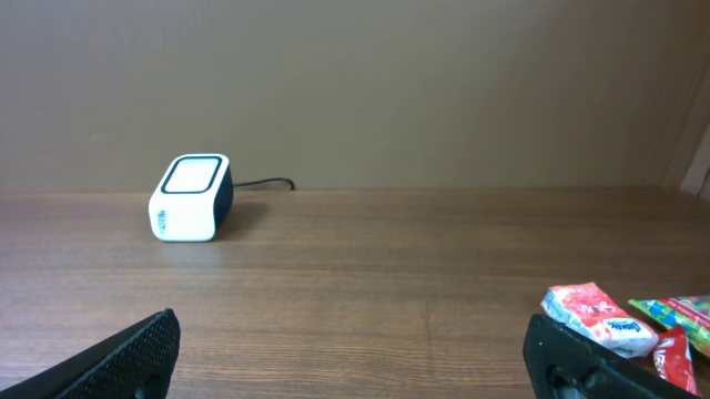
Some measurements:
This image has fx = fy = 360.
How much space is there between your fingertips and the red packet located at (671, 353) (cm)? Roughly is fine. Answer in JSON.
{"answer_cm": 33}
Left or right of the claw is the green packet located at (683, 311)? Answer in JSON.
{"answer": "right"}
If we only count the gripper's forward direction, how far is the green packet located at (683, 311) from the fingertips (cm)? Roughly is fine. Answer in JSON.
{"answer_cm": 18}
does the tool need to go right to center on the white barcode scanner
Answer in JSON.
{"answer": false}
